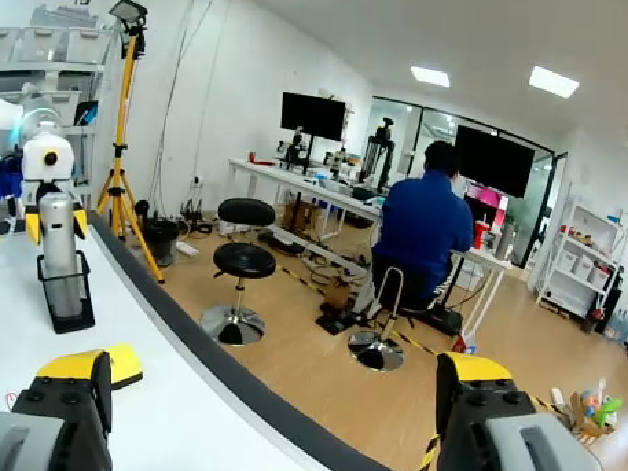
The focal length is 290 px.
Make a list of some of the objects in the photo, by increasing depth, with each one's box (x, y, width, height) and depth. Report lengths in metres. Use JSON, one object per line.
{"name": "black mesh pen holder", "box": [37, 250, 58, 84], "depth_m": 0.325}
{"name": "white storage bin", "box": [66, 27, 44, 36], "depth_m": 1.261}
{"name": "white storage bin", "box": [49, 91, 31, 35], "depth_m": 1.329}
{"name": "black round stool", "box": [201, 198, 75, 148], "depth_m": 1.588}
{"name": "yellow tripod", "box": [96, 30, 69, 254], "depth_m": 1.711}
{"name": "black computer monitor", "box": [280, 92, 65, 49], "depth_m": 2.357}

